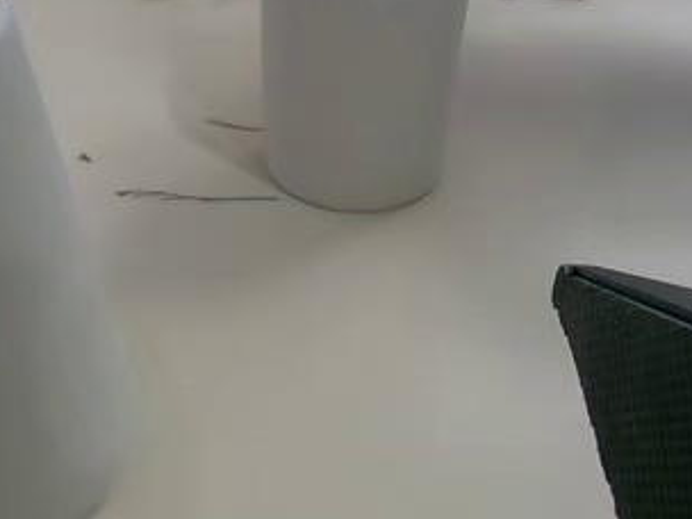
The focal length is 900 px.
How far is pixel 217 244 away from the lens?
0.33m

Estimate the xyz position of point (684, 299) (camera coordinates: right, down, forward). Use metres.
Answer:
(0.031, 0.004, 0.089)

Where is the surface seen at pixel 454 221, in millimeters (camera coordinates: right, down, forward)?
(39, -14, 344)

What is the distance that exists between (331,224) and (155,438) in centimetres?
11.8

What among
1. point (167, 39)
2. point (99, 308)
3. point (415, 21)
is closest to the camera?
point (99, 308)

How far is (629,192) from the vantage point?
0.36 meters

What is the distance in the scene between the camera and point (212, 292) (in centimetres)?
30.6

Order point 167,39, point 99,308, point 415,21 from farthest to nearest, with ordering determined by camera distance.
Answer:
point 167,39, point 415,21, point 99,308

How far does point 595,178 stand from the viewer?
0.37m

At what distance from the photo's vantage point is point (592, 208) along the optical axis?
0.36 metres

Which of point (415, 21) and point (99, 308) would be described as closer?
point (99, 308)

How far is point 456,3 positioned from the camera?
0.31 metres

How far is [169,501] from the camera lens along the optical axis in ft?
0.78

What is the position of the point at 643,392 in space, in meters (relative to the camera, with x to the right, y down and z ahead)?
(0.028, 0.013, 0.092)

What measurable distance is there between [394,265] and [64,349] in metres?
0.15

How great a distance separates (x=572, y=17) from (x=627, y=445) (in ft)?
1.40

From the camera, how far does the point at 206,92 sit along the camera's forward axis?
408 mm

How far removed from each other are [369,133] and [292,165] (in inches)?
1.34

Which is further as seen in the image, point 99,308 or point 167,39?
point 167,39

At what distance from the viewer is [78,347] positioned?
20.3 centimetres

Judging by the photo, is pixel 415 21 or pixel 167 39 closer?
pixel 415 21
